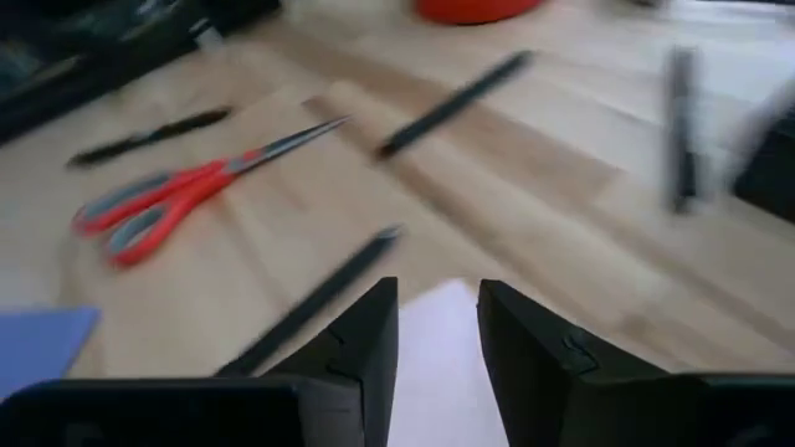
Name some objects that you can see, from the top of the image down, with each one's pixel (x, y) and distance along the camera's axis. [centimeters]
- black pen: [506, 70]; 29.6 cm
- black pen: [90, 158]; 34.3 cm
- red scissors: [149, 209]; 27.1 cm
- black pen: [328, 291]; 20.0 cm
- blue paper: [37, 345]; 22.1 cm
- white paper: [444, 394]; 15.2 cm

